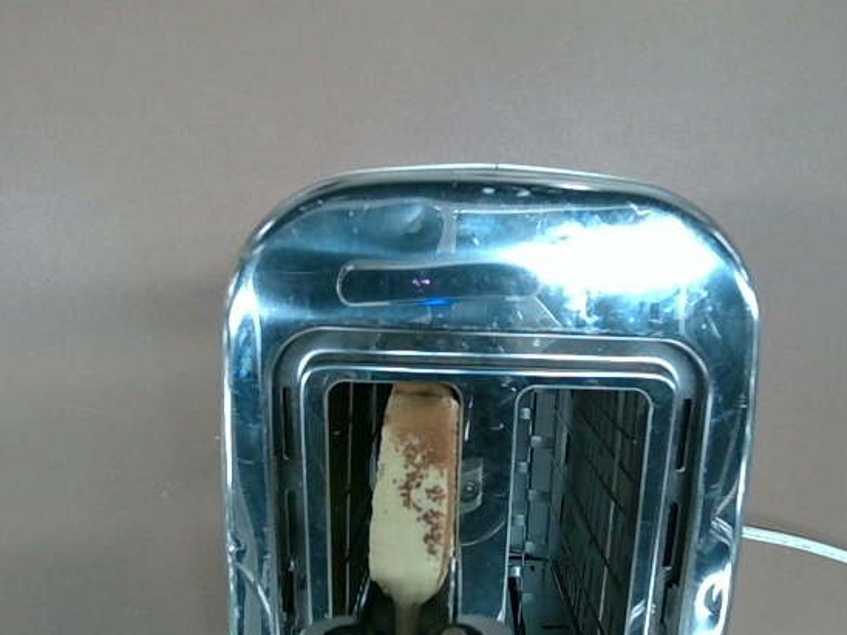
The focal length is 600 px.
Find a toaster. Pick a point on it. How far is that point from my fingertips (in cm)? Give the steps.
Where the fingertips would meet: at (414, 590), depth: about 16.4 cm
Toaster: at (578, 305), depth: about 15.5 cm
Forward = object depth - fingertip depth = 15.5 - 16.4 = -0.9 cm
Right of the fingertips: about 4.3 cm
Down from the fingertips: about -7.7 cm
Total distance = sqrt(forward^2 + right^2 + down^2) = sqrt((-0.9)^2 + 4.3^2 + (-7.7)^2) = 8.9 cm
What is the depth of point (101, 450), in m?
0.359
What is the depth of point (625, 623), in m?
0.185
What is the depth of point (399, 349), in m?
0.159
